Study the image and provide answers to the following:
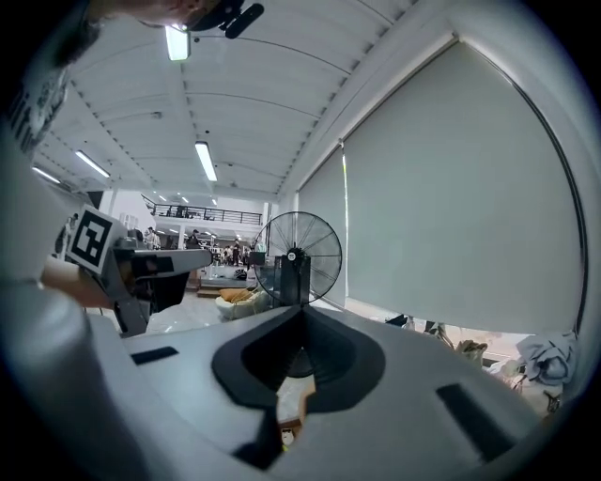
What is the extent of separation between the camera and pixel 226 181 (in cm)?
342.9

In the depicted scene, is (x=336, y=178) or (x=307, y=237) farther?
(x=336, y=178)

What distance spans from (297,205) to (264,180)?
45.13 inches

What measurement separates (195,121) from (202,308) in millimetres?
3160

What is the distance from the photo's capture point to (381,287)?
1053 mm

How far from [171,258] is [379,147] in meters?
1.615

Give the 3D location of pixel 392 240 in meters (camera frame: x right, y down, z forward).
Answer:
(0.718, 0.035, 1.019)

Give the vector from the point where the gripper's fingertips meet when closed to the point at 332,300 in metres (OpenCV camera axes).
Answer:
(0.390, 0.752, 1.546)

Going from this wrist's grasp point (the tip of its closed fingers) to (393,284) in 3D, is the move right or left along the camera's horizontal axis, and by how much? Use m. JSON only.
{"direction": "right", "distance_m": 0.719}

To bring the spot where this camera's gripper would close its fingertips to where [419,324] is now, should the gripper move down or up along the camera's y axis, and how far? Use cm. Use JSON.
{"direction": "down", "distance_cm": 54.5}

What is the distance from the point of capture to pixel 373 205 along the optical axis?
48.18 inches

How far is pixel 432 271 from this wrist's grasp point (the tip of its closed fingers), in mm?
1045

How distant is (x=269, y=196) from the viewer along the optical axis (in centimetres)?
415.6

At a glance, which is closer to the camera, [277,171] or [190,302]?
[190,302]

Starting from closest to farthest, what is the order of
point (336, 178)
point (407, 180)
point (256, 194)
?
point (407, 180), point (336, 178), point (256, 194)

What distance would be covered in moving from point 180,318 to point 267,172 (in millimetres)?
3315

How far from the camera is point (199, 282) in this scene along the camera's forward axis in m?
3.054

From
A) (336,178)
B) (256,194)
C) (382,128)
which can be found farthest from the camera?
(256,194)

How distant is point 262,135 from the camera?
80.21 inches

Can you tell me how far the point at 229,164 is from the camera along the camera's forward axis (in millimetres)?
2740

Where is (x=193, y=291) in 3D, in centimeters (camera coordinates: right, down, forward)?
(-266.6, 138.2, 285.4)

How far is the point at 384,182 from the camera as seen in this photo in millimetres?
1108

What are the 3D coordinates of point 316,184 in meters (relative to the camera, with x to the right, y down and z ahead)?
(0.261, -0.902, 2.407)

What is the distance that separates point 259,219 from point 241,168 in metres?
2.126

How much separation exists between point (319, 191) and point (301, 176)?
0.788 m

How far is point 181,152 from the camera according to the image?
209.8cm

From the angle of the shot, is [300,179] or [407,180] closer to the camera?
[407,180]
